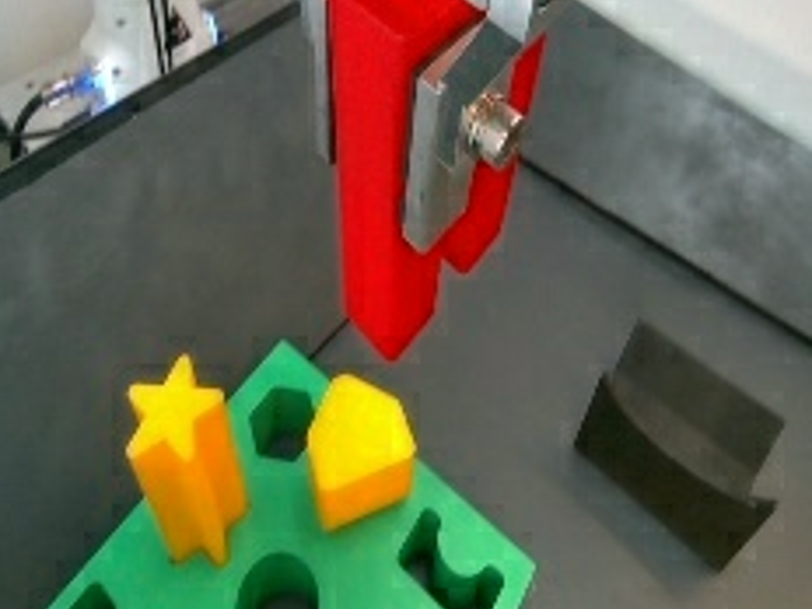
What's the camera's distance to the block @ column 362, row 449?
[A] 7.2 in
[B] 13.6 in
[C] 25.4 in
[B]
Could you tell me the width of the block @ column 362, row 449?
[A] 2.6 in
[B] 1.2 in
[A]
